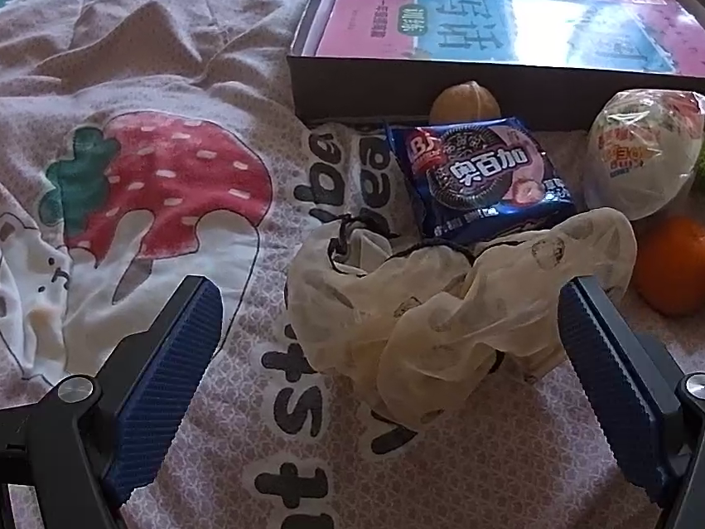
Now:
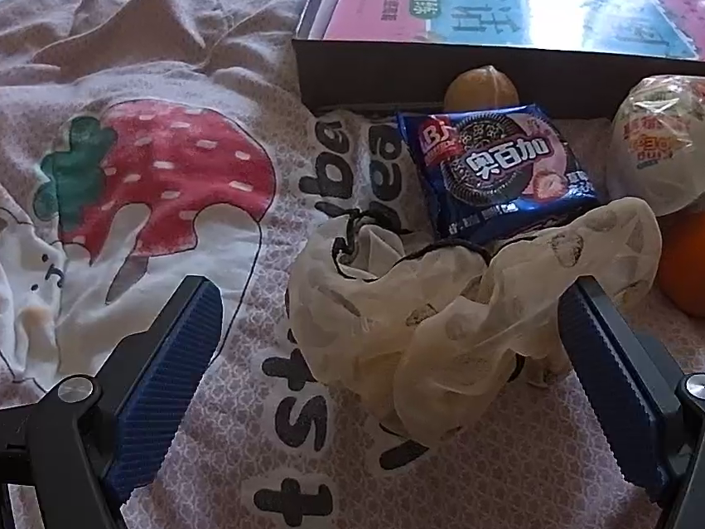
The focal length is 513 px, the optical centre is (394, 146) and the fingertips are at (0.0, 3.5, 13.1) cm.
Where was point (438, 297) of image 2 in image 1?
[423, 291]
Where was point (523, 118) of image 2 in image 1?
[503, 130]
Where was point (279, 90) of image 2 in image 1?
[274, 104]
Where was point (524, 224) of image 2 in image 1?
[504, 226]
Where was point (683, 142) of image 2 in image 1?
[653, 151]
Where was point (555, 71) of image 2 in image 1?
[535, 86]
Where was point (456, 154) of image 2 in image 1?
[441, 163]
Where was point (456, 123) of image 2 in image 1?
[441, 134]
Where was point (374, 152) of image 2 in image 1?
[364, 163]
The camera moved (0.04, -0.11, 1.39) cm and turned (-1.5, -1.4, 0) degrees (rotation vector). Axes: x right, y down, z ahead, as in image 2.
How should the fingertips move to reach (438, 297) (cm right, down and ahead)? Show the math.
Match in image 1: (423, 291)
Lens distortion: small
With the camera's turn undone = (423, 291) rotated by (1.5, 1.4, 0) degrees = (435, 277)
Shift in y = 277 - 297 = -20 px
Pixels from centre = 277 - 146 = 131 px
Depth = (focal length * move down - pixels from centre * move ahead) / shift = (513 * (-0.11) - 131 * 1.39) / (-20) = (-56.43 - 182.09) / (-20) = -238.52 / (-20) = 11.9 cm
Right of the camera = (x - centre x) * depth / focal length = (438 - 394) * 11.9 / 513 = 1.0 cm
Down from the camera = (y - centre y) * depth / focal length = (297 - 146) * 11.9 / 513 = 3.5 cm
From the fingertips = (right, down, depth) - fingertips = (1.0, 3.5, 11.9) - (0.0, 3.5, 13.1) = (1.0, 0.0, -1.2) cm
Between the fingers? yes
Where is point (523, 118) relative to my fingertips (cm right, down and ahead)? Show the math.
Match in image 1: (503, 130)
Lens distortion: small
With the camera's turn undone = (503, 130) rotated by (1.5, 1.4, 0) degrees = (516, 116)
Shift in x = 516 - 523 = -7 px, too small to triangulate
Depth ~ 18.9 cm
Right of the camera = (x - centre x) * depth / focal length = (523 - 394) * 18.9 / 513 = 4.8 cm
Down from the camera = (y - centre y) * depth / focal length = (118 - 146) * 18.9 / 513 = -1.0 cm
From the fingertips = (right, down, depth) - fingertips = (4.8, -1.0, 18.9) - (0.0, 3.5, 13.1) = (4.8, -4.5, 5.8) cm
Between the fingers? no
